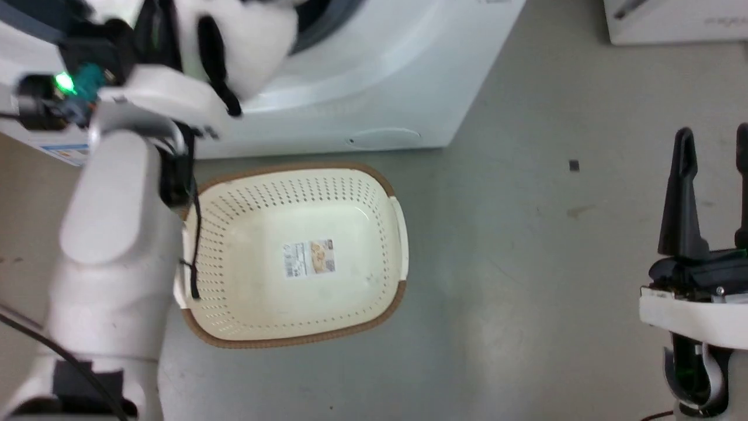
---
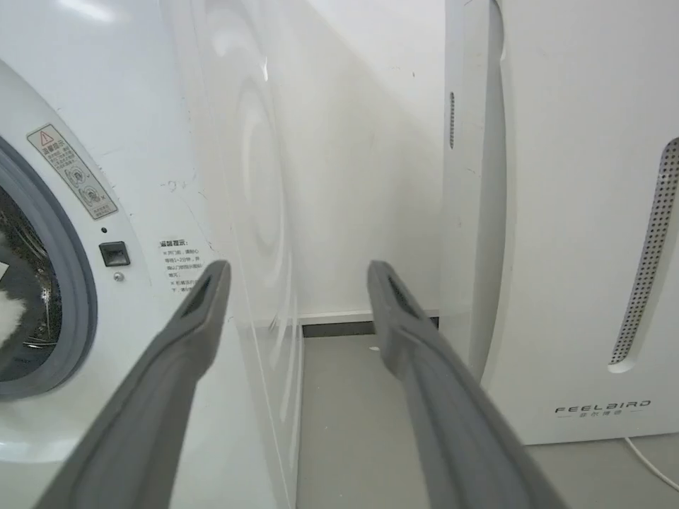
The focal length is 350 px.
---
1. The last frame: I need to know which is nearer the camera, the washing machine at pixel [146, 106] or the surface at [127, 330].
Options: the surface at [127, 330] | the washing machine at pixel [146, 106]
the washing machine at pixel [146, 106]
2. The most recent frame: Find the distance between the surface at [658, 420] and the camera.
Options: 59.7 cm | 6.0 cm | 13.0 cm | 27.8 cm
59.7 cm
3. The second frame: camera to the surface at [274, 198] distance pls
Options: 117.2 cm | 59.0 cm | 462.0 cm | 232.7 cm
59.0 cm
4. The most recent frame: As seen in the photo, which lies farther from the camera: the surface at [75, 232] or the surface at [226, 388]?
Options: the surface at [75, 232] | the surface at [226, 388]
the surface at [226, 388]
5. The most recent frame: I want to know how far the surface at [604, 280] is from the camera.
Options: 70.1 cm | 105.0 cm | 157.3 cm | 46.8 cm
46.8 cm
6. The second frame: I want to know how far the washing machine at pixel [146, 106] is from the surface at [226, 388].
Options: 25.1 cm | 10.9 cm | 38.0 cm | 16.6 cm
25.1 cm
